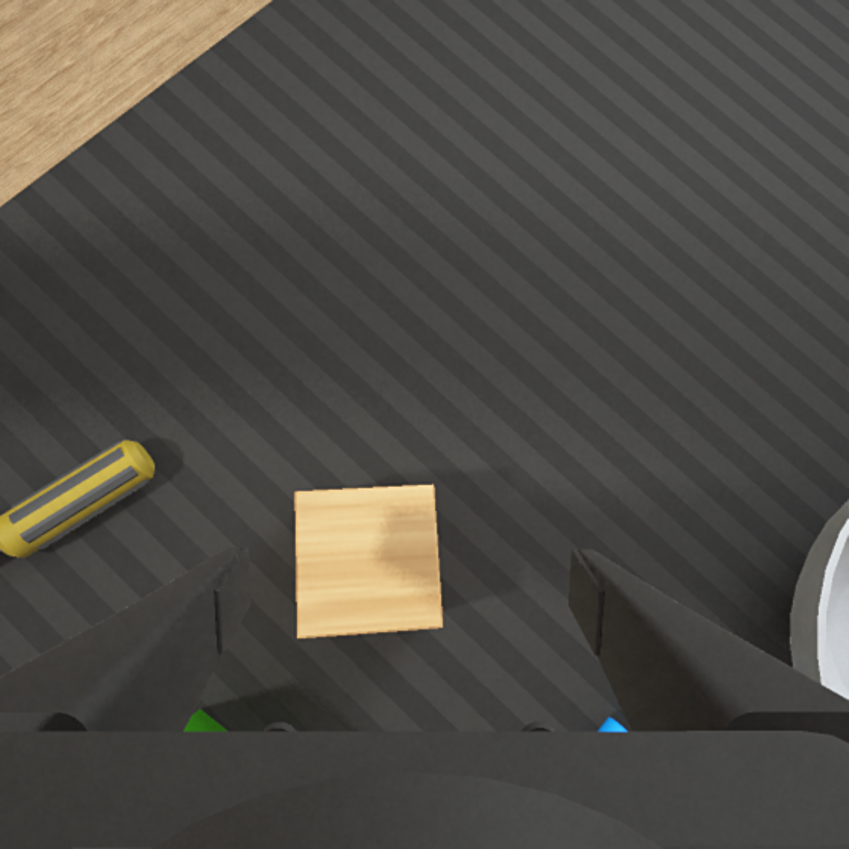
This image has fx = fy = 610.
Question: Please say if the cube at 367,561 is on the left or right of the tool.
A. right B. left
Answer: B

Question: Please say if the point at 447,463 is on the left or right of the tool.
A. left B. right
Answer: B

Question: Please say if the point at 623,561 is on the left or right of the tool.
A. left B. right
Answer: B

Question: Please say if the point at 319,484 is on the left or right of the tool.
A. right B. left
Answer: B

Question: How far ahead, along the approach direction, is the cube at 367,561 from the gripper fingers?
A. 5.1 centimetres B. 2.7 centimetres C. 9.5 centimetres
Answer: A

